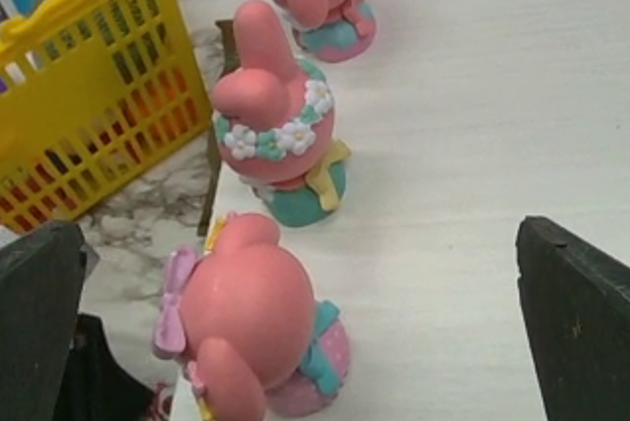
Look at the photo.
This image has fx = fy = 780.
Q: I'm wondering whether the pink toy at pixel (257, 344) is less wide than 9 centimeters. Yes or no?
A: Yes
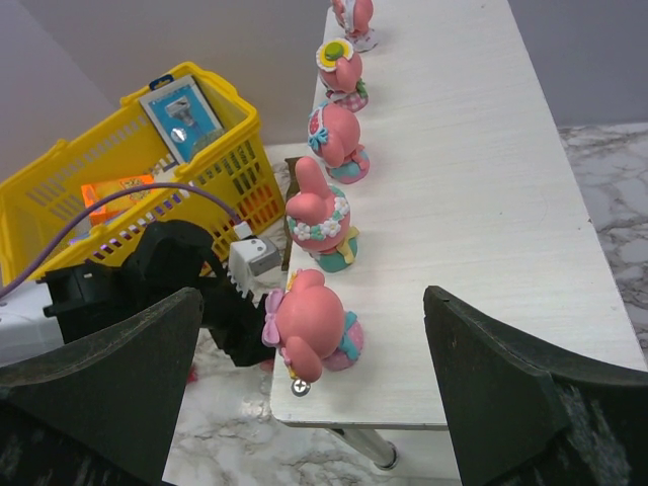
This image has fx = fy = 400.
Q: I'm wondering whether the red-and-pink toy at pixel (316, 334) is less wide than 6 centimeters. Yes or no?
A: Yes
